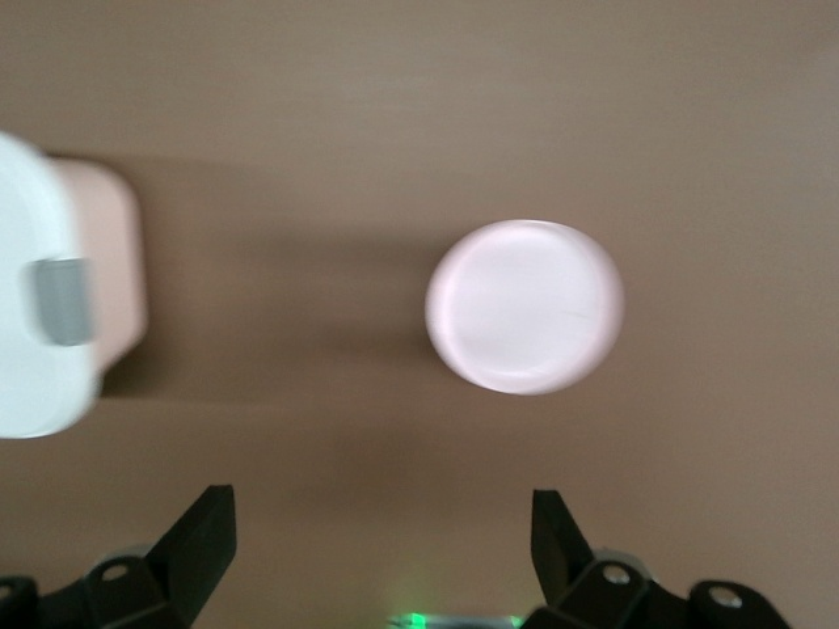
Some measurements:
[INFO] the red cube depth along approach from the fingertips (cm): No red cube visible
[INFO] pink plate pixel: x=525, y=305
[INFO] pixel of the box: x=46, y=329
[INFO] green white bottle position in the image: No green white bottle in this image
